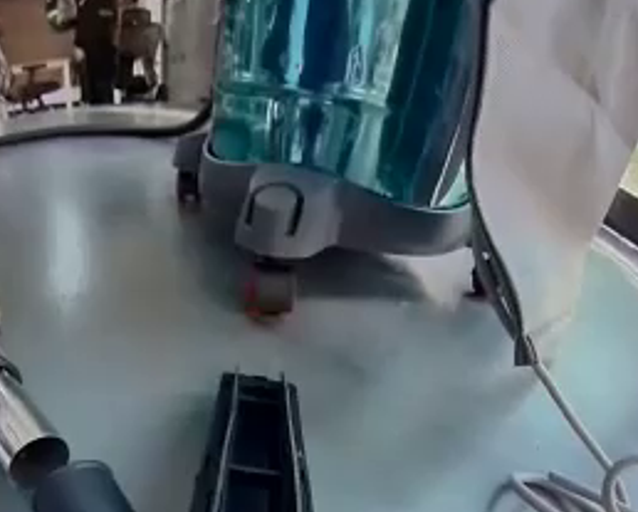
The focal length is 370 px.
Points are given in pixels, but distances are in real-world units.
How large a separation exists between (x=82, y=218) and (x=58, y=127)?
921 mm

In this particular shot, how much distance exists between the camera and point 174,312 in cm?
29.4

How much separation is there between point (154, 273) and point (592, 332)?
53.8cm

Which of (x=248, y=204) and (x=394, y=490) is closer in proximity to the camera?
(x=394, y=490)

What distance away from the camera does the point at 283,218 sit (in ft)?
0.949

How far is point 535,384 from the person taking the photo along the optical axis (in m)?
0.316

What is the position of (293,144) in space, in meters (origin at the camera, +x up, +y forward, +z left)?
(0.095, 0.338, 0.020)

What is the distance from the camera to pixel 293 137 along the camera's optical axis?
1.101ft

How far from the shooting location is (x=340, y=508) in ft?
0.542

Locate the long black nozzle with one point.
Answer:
[248,488]

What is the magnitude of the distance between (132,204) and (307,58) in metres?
0.336

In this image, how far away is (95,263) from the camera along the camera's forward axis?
352mm

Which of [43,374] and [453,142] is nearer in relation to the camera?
[43,374]

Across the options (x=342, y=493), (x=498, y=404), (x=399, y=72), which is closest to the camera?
(x=342, y=493)

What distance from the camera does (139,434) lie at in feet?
0.584

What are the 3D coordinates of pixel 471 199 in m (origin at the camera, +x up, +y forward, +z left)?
(0.033, 0.214, -0.082)

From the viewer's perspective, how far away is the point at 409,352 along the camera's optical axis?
1.018ft

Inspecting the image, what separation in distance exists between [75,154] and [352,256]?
76.4 centimetres
